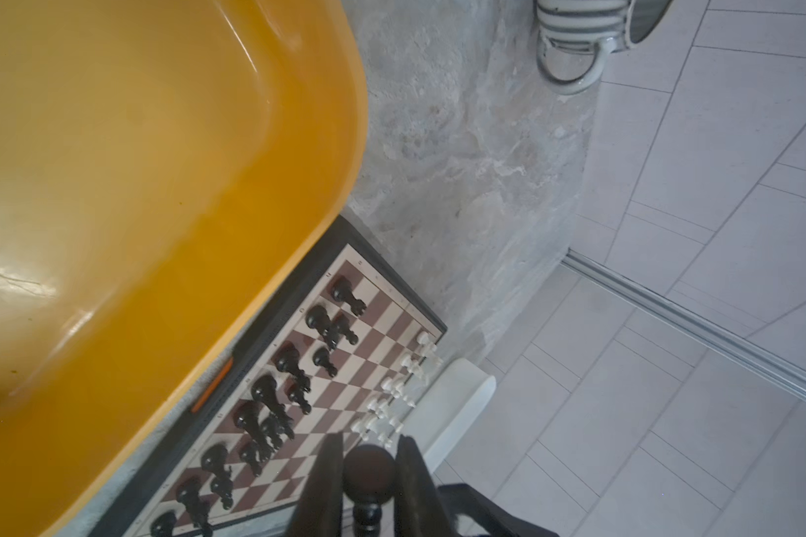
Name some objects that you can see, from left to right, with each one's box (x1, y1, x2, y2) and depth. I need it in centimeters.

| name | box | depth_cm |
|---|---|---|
| chess board | [92, 235, 444, 537] | 33.3 |
| white chess piece | [350, 414, 379, 439] | 42.9 |
| white chess piece | [380, 377, 416, 407] | 42.9 |

